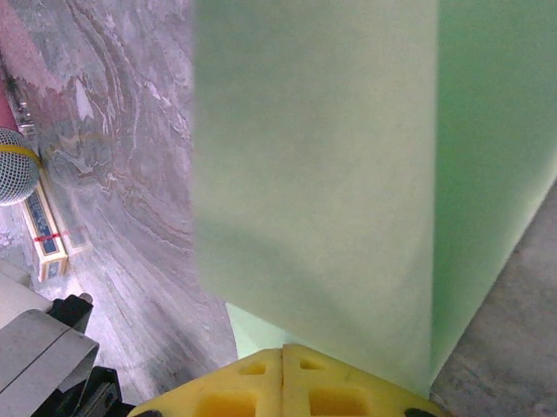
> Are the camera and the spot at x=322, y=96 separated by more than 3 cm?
yes
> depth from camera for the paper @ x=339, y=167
around 7.0 cm
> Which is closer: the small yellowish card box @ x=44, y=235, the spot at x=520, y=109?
the spot at x=520, y=109
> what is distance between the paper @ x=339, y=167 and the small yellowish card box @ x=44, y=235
around 30.4 cm
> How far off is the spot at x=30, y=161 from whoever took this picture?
around 28.2 cm
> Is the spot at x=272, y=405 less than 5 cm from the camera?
no
